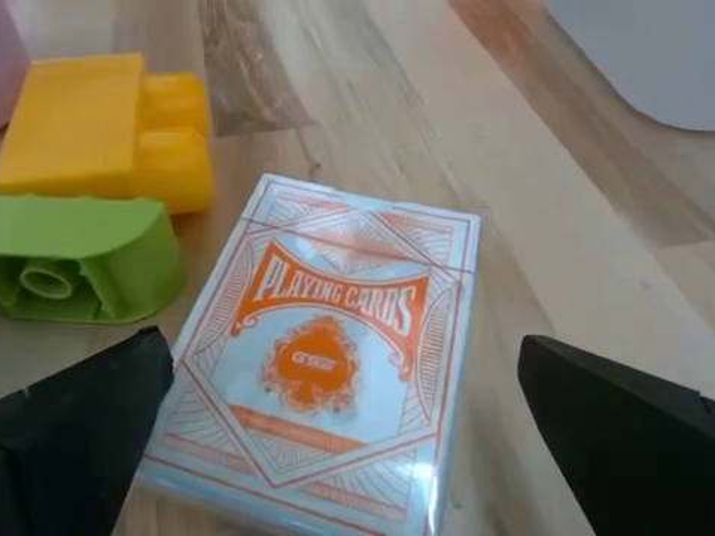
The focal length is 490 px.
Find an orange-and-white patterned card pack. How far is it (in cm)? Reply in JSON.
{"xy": [301, 439], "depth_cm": 10.8}
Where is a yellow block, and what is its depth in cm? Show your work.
Pixel: (109, 128)
Endpoints: (14, 117), (205, 138)
Size in the image = sqrt((205 - 14)**2 + (138 - 117)**2) = 192 px
True size ~ 5.8 cm
Distance from the camera = focal length * true size / size in the image = 490 * 5.8 / 192 = 14.8 cm
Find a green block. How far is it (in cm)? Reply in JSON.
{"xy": [69, 259], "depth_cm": 12.6}
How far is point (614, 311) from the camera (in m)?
0.141
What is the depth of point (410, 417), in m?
0.113
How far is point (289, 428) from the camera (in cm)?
11.0
